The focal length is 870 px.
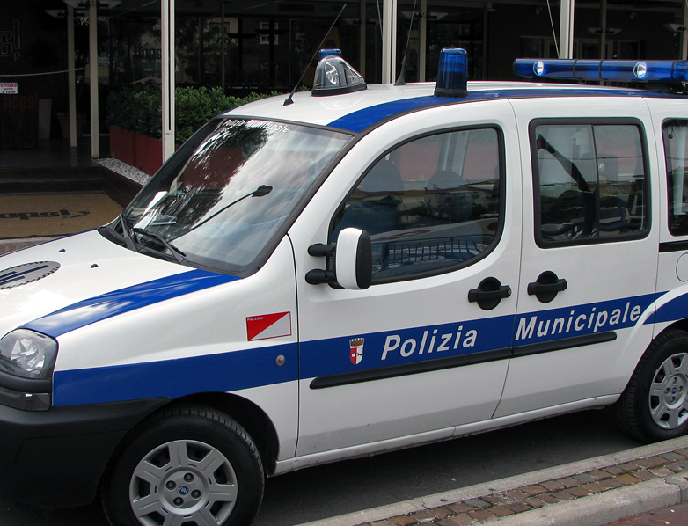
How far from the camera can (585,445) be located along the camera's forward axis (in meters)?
5.17

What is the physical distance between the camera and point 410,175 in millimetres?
4162

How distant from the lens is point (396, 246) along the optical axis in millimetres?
4077

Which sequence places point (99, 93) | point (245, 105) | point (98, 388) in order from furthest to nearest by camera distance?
point (99, 93) > point (245, 105) > point (98, 388)

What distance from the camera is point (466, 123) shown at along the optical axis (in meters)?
4.30

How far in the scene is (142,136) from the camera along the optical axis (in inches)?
554

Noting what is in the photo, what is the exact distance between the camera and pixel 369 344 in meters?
3.99

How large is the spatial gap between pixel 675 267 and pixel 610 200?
621 millimetres

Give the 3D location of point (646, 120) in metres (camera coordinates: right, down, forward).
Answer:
(1.70, -0.81, 4.91)

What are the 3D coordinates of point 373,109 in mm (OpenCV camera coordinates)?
(145, -754, 4264)

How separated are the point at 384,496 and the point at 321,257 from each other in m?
1.40

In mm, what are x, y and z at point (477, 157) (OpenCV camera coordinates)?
(666, -530, 4342)

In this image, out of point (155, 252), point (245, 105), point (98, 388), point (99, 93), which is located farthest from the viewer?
point (99, 93)

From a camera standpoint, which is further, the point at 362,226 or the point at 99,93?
the point at 99,93

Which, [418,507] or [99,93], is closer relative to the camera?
[418,507]

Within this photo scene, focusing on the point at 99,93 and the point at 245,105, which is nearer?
the point at 245,105

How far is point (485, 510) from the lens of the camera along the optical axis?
12.9 feet

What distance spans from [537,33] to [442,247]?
24.7 meters

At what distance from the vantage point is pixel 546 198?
4.51 meters

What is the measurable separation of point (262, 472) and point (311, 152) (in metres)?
1.51

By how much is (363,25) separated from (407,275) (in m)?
19.5

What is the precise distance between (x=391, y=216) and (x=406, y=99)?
70 centimetres

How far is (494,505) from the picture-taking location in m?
4.00
